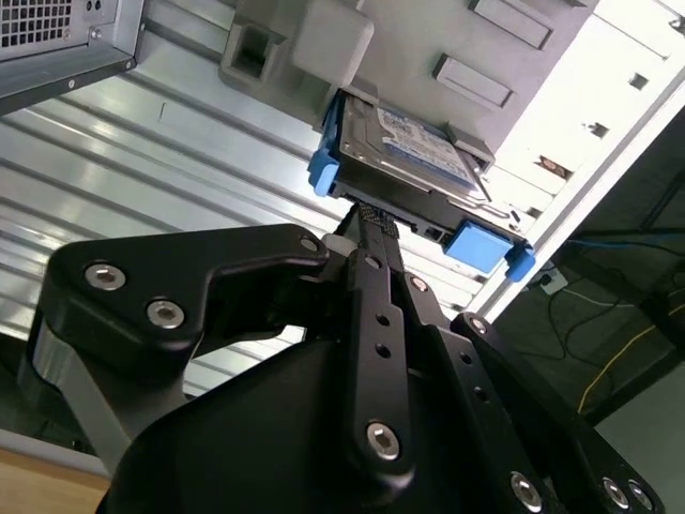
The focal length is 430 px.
Point <112, 337> has a depth from the camera of 6.5 cm.
Point <177, 119> appears at a camera distance of 33.7 cm.
Comparing point <279, 166> with point <652, 331>, the nearer to the camera is point <279, 166>.
